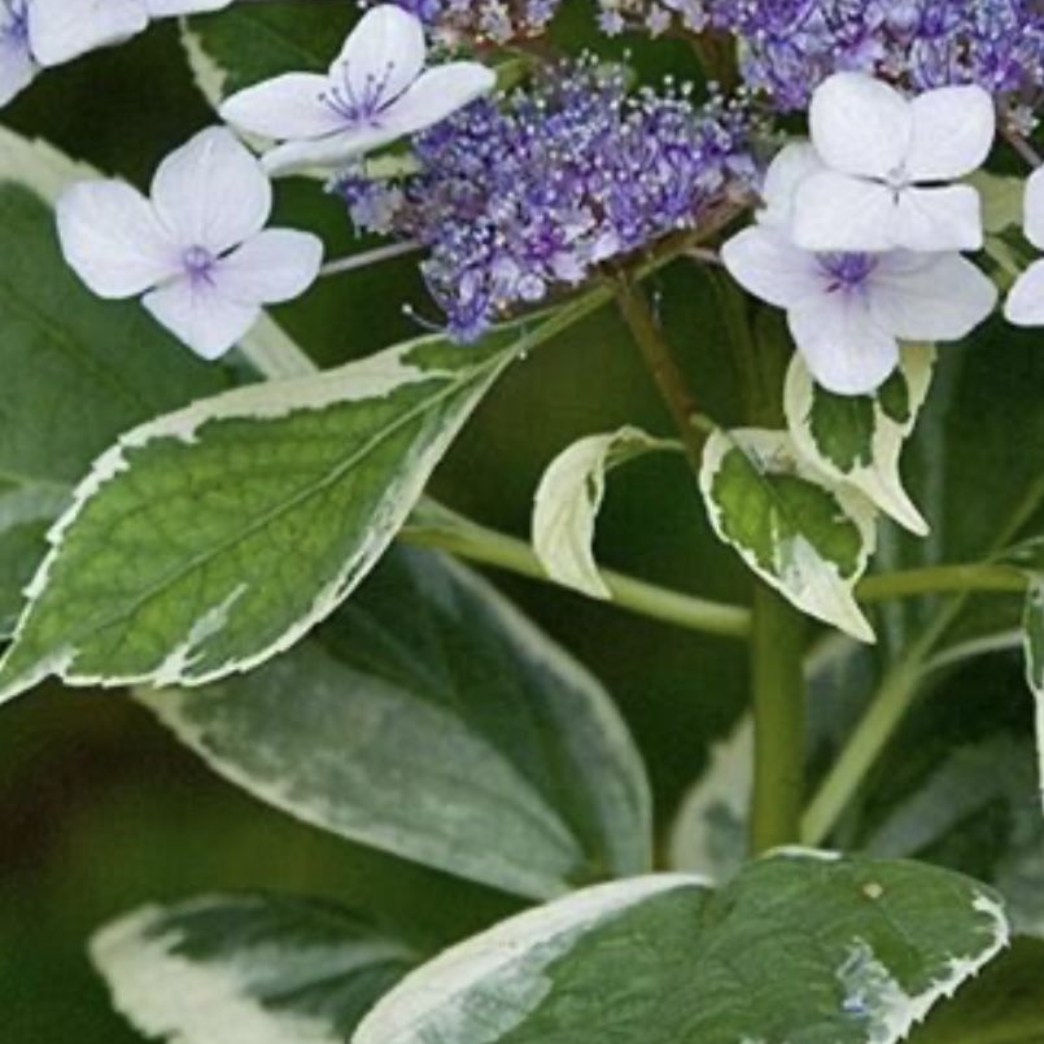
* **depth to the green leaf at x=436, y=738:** 75.6 centimetres.
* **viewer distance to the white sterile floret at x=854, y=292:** 62.3 centimetres.
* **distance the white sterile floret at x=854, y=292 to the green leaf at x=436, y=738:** 15.5 centimetres.
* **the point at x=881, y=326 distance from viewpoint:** 62.3 centimetres.
